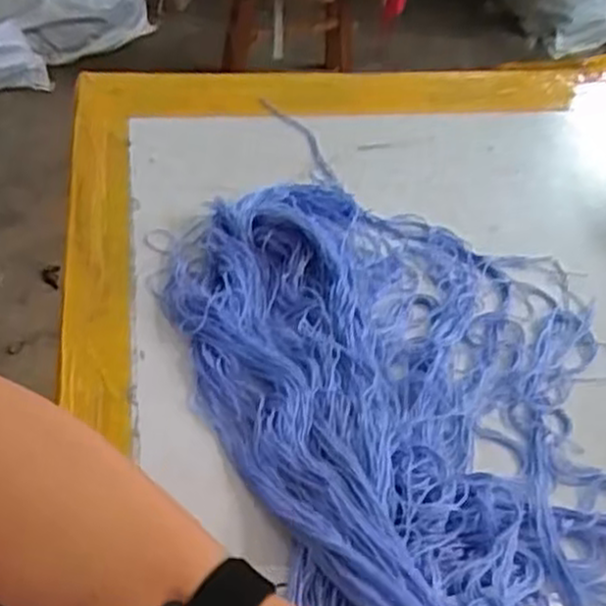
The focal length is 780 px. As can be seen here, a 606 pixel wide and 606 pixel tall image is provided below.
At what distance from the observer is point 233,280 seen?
1.753 ft

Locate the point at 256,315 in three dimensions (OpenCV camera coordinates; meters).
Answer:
(-0.032, 0.009, 0.529)

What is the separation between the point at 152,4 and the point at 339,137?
1987 mm

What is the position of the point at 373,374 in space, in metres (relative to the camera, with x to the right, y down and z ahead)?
(0.044, 0.046, 0.502)

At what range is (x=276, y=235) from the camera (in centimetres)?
57.2

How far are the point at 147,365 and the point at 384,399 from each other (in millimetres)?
157

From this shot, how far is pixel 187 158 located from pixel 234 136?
51 mm

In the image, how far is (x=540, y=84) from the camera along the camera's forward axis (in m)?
0.834

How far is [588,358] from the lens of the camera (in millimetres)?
548

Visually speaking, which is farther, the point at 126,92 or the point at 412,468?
the point at 126,92

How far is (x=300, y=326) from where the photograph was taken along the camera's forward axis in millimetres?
528

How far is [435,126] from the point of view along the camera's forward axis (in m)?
0.745

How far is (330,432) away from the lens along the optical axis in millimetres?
458

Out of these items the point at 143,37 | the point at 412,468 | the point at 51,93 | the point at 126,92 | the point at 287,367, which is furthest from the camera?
the point at 143,37

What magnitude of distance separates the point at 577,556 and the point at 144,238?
14.67 inches

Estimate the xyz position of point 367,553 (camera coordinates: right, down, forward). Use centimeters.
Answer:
(3.2, 12.6, 38.7)

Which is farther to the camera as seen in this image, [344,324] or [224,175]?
[224,175]

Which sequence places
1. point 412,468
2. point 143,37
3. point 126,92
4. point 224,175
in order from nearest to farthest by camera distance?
point 412,468, point 224,175, point 126,92, point 143,37

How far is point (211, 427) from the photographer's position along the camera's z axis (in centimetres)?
46.7

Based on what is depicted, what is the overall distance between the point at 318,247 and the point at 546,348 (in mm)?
171

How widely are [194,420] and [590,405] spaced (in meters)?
0.255

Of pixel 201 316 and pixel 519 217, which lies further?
pixel 519 217

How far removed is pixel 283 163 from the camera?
68.1cm
